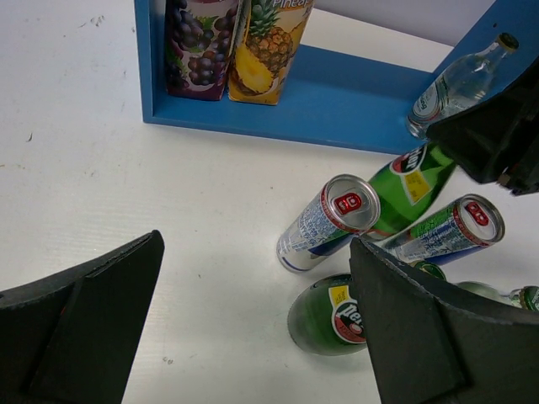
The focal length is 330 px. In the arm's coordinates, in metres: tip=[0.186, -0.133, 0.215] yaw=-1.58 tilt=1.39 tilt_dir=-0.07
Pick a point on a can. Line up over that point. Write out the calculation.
Can: at (343, 210)
Where the gripper would land: (198, 318)
Offset right in the picture ≈ 0.092 m
Offset up in the picture ≈ 0.069 m
Picture right, in the arm's axes = (cos(yaw), sin(yaw)) = (cos(-1.58), sin(-1.58)) = (-0.009, -1.000)
Picture up, in the arm's axes = (-sin(yaw), cos(yaw)) = (1.000, -0.009)
Move = offset right × picture right + offset up × picture up = 0.092 × (-0.009, -1.000) + 0.069 × (1.000, -0.009) = (0.068, -0.093) m
Goal = tip + move = (0.186, -0.133) + (0.068, -0.093) = (0.254, -0.226) m
Length of the move = √(0.068² + (-0.093)²) = 0.115 m
Lined up to begin with (within 0.02 m)? 0.115 ≥ 0.02, so no
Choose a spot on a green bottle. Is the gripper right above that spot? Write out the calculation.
Green bottle: at (410, 183)
Where the gripper would land: (198, 318)
Offset right in the picture ≈ 0.172 m
Offset up in the picture ≈ 0.115 m
Picture right, in the arm's axes = (cos(yaw), sin(yaw)) = (cos(-1.58), sin(-1.58)) = (-0.009, -1.000)
Picture up, in the arm's axes = (-sin(yaw), cos(yaw)) = (1.000, -0.009)
Move = offset right × picture right + offset up × picture up = 0.172 × (-0.009, -1.000) + 0.115 × (1.000, -0.009) = (0.113, -0.173) m
Goal = tip + move = (0.186, -0.133) + (0.113, -0.173) = (0.299, -0.306) m
Length of the move = √(0.113² + (-0.173)²) = 0.207 m
Lined up (within 0.02 m)? 0.207 ≥ 0.02, so no
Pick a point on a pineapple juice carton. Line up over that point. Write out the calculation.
Pineapple juice carton: at (270, 24)
Where the gripper would land: (198, 318)
Offset right in the picture ≈ 0.025 m
Offset up in the picture ≈ 0.275 m
Picture right, in the arm's axes = (cos(yaw), sin(yaw)) = (cos(-1.58), sin(-1.58)) = (-0.009, -1.000)
Picture up, in the arm's axes = (-sin(yaw), cos(yaw)) = (1.000, -0.009)
Move = offset right × picture right + offset up × picture up = 0.025 × (-0.009, -1.000) + 0.275 × (1.000, -0.009) = (0.275, -0.027) m
Goal = tip + move = (0.186, -0.133) + (0.275, -0.027) = (0.461, -0.160) m
Length of the move = √(0.275² + (-0.027)²) = 0.276 m
Lined up to begin with (within 0.02 m)? 0.276 ≥ 0.02, so no
